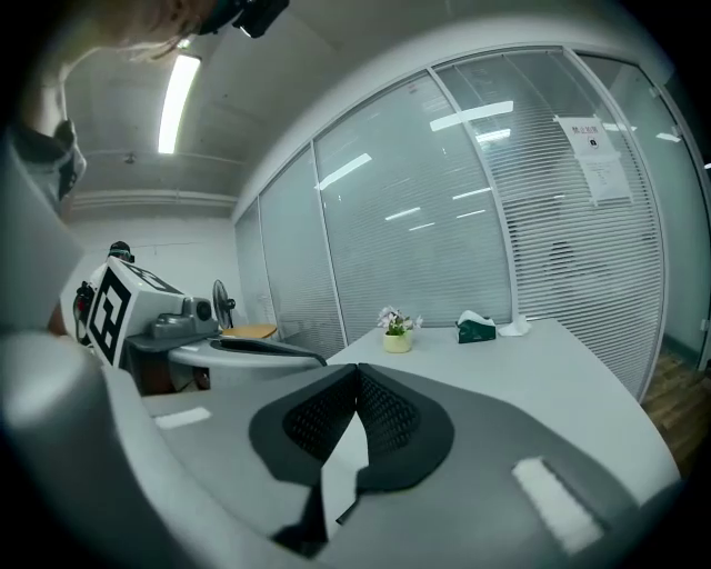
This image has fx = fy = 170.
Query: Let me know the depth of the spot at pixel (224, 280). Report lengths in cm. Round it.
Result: 229
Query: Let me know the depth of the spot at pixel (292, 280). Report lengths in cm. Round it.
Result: 151
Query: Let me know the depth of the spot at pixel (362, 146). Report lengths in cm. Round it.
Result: 91
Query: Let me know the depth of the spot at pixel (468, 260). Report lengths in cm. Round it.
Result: 70
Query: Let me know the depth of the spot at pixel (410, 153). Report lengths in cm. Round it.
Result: 76
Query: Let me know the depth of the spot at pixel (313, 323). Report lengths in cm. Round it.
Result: 142
